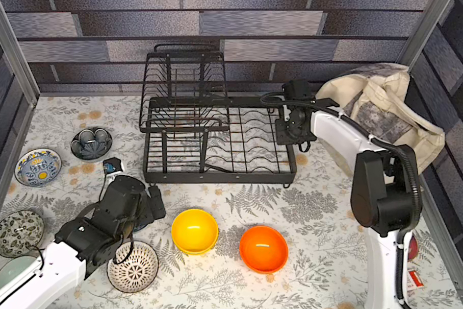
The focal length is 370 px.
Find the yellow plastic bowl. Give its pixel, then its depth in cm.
(194, 231), 89.9 cm
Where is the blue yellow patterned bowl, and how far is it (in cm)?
(39, 166), 104.0 cm
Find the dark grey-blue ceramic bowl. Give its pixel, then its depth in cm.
(89, 143), 108.2 cm
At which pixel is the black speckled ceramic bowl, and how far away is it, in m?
(24, 231), 0.921 m
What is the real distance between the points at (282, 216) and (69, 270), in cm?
59.9
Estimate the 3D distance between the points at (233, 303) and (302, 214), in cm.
29.2
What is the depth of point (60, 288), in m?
0.525
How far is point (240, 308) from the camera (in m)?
0.820
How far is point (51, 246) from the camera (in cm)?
55.5
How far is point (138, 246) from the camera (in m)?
0.862
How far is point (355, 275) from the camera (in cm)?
86.6
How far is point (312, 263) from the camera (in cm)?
88.2
